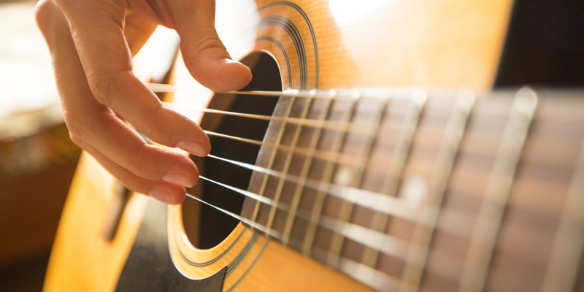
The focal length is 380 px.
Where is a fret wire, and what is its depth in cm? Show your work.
Position in the image: (396, 166)
Endpoints: (366, 264), (420, 90)
Apparent size = √((420 - 366)² + (264 - 90)²) = 182 px
Real size ≈ 5.1 cm
Distance = focal length × real size / apparent size = 380 × 5.1 / 182 = 10.6 cm
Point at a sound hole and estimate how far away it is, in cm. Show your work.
Position in the image: (225, 172)
Endpoints: (197, 247), (266, 54)
Apparent size = √((266 - 197)² + (247 - 54)²) = 205 px
Real size ≈ 10.1 cm
Distance = focal length × real size / apparent size = 380 × 10.1 / 205 = 18.7 cm
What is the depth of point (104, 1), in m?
0.160
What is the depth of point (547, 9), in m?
0.116
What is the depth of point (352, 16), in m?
0.145
